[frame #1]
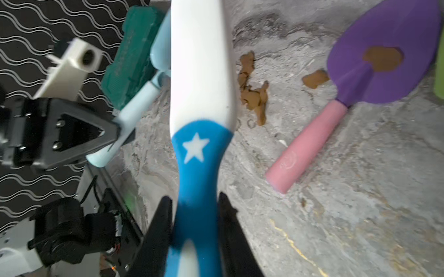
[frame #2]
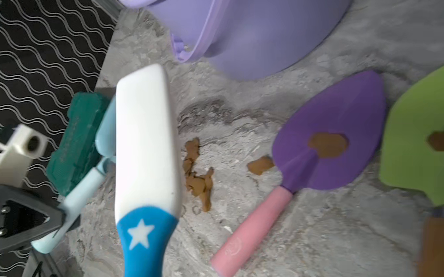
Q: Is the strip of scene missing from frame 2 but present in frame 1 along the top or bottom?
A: Bottom.
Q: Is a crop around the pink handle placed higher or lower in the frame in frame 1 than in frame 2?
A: Higher.
